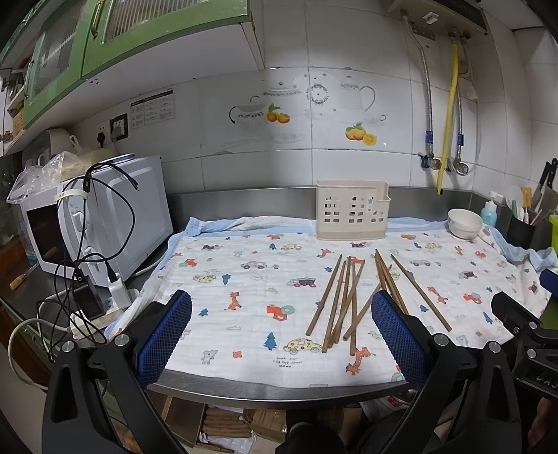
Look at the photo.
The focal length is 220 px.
Q1. In this picture, how far from the camera is the spot at [218, 53]?
Options: 107.0 centimeters | 183.0 centimeters | 36.6 centimeters | 62.6 centimeters
A1. 36.6 centimeters

Q2. Assess if the spot at [283, 106] is at a larger distance from the camera than the spot at [347, 323].
Options: Yes | No
A2. Yes

Q3. Tell me the distance from the viewpoint to the spot at [258, 394].
Options: 54.6 centimeters | 21.0 centimeters | 33.8 centimeters | 88.0 centimeters
A3. 21.0 centimeters

Q4. the spot at [319, 54] further than 30 centimeters from cam
Options: Yes | No
A4. Yes

Q5. What's the z-distance of the spot at [270, 417] from the camera?
Options: 34.5 centimeters | 55.7 centimeters | 21.4 centimeters
A5. 55.7 centimeters

Q6. Find the depth of the spot at [297, 418].
Options: 52.4 centimeters | 79.2 centimeters
A6. 52.4 centimeters

